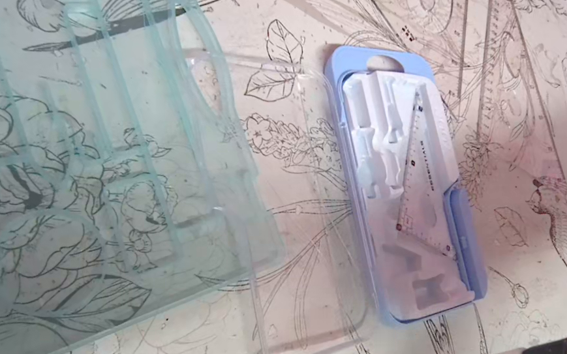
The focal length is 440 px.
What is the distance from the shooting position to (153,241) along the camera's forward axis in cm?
25.3

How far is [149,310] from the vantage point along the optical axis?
24.2 centimetres

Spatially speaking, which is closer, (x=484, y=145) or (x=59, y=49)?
(x=59, y=49)

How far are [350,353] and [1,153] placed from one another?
0.22 metres

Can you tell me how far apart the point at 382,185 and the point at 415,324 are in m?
0.10

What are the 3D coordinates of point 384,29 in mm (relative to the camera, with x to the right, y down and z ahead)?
(88, -116, 373)

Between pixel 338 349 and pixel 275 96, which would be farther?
pixel 275 96

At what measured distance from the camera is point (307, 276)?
28.1 cm

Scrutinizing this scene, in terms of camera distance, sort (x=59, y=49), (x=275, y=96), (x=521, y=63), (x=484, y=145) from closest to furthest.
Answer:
(x=59, y=49) → (x=275, y=96) → (x=484, y=145) → (x=521, y=63)

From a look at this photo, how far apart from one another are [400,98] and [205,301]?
0.21 m

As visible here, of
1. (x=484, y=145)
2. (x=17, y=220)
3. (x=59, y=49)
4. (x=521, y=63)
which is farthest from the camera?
(x=521, y=63)

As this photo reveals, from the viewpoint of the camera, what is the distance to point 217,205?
0.27 metres

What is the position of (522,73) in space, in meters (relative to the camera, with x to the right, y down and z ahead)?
(0.257, -0.103, 0.444)

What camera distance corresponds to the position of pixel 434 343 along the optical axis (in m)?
0.30

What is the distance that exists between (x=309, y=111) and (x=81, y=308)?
0.590 ft

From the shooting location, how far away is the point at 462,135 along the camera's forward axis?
0.38m

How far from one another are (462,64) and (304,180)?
21.5 cm

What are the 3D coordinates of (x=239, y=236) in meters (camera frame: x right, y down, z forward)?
(-0.024, 0.035, 0.272)

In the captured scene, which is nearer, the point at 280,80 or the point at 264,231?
the point at 264,231

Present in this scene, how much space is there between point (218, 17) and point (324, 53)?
0.260 feet

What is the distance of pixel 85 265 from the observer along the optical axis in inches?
9.35

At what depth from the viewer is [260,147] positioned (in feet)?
0.97

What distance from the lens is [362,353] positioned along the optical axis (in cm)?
28.0
